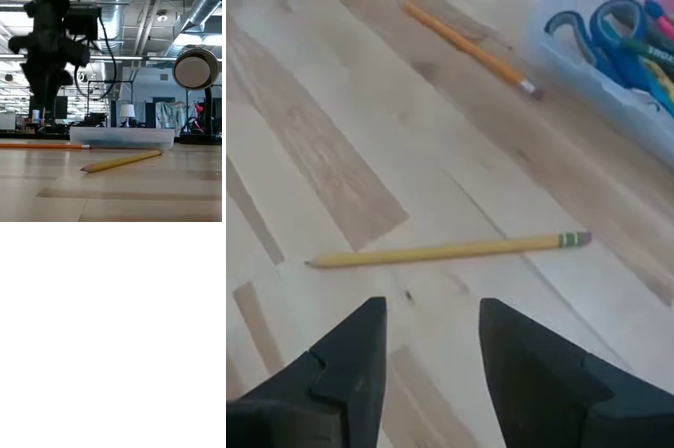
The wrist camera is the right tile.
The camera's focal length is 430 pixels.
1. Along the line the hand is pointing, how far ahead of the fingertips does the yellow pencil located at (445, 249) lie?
17.3 centimeters
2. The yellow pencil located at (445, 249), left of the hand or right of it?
Right
